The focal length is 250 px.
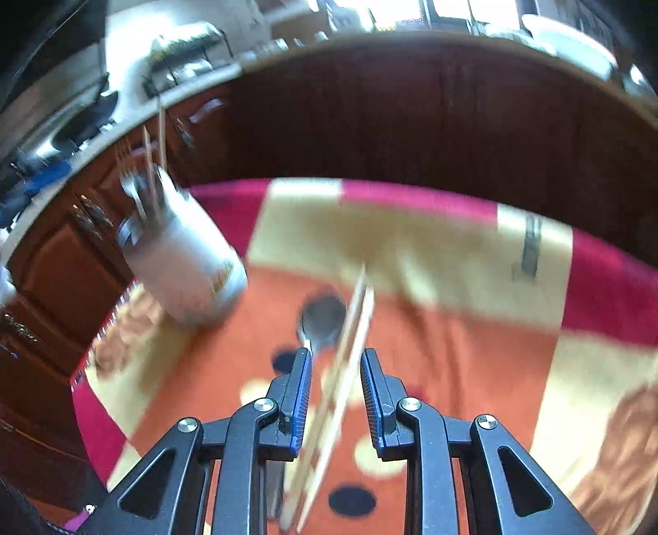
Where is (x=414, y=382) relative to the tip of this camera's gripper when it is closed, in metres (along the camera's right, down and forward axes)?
(0.062, 0.032, 0.049)

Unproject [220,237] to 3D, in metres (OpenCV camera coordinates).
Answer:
(-0.114, -0.056, 0.240)

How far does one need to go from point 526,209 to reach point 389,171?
0.554 metres

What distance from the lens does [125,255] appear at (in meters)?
0.170

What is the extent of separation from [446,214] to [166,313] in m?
0.341

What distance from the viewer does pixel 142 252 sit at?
0.169 meters

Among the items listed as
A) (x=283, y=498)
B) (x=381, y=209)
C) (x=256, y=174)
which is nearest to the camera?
(x=283, y=498)

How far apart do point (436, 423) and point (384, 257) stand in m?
0.180

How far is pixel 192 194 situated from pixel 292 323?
0.316 m

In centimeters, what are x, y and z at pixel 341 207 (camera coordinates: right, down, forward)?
(1.0, -8.6, 24.9)

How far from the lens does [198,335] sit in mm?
248

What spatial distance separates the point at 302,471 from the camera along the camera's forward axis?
0.498ft

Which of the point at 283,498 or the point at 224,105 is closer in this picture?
the point at 283,498

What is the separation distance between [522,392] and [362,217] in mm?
215

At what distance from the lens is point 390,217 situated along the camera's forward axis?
0.749 feet

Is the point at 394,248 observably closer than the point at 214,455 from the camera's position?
No

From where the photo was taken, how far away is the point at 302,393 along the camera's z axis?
8.6 cm

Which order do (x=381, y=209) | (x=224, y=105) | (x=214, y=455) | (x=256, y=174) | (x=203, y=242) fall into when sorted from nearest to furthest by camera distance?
(x=214, y=455) → (x=203, y=242) → (x=381, y=209) → (x=224, y=105) → (x=256, y=174)

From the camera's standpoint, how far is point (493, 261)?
0.186m

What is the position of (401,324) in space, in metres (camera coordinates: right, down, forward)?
(0.059, 0.027, 0.207)

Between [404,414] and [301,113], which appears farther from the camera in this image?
[301,113]

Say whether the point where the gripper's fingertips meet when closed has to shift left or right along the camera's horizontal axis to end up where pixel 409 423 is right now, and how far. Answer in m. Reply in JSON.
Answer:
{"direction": "right", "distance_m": 0.025}

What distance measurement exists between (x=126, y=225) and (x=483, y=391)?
0.340m

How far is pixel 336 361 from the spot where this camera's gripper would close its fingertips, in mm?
74

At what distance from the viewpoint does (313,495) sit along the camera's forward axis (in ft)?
0.459

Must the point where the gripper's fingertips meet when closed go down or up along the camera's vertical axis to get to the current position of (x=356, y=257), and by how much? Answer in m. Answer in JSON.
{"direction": "up", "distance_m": 0.071}

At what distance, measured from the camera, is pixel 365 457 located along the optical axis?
15.3cm
